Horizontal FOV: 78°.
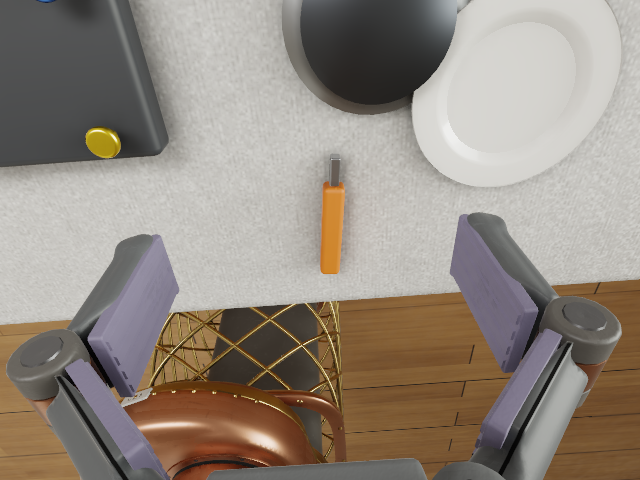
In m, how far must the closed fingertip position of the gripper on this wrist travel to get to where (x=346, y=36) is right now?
0.230

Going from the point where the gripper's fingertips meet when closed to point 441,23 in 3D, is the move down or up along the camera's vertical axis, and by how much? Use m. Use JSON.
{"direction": "up", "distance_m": 0.169}

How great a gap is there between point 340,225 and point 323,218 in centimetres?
2.0

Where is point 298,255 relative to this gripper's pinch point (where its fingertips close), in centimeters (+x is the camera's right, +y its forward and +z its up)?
(-2.2, 32.4, -1.4)

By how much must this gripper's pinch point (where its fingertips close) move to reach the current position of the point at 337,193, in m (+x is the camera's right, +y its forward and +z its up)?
(0.020, 0.255, 0.050)

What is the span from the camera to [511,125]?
14.78 inches

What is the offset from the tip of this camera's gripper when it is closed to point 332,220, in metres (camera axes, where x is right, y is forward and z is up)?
(0.016, 0.273, 0.024)

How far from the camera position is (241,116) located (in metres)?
0.367

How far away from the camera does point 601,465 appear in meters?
2.439

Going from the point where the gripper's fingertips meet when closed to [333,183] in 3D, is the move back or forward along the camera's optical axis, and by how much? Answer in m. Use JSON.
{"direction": "forward", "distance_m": 0.254}

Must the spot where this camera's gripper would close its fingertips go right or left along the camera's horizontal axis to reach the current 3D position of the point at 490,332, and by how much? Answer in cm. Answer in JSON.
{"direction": "right", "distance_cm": 5.1}

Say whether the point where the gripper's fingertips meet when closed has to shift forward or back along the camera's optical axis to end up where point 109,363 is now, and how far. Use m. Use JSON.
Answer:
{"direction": "back", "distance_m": 0.038}

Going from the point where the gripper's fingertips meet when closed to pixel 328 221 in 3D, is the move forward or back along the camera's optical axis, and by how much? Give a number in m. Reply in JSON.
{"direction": "forward", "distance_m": 0.273}

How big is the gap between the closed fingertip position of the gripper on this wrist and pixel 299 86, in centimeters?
25.9

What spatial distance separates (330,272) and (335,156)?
0.444 feet

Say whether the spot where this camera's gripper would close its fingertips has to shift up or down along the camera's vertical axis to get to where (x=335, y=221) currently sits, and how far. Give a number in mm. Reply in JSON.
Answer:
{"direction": "up", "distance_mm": 23}

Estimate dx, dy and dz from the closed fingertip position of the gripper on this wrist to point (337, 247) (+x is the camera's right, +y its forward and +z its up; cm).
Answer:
(2.2, 29.3, -0.4)

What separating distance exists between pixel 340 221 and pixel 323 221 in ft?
0.058

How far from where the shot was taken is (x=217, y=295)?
0.492 m

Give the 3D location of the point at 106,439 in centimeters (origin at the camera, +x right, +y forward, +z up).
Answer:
(-3.9, 7.3, -3.7)
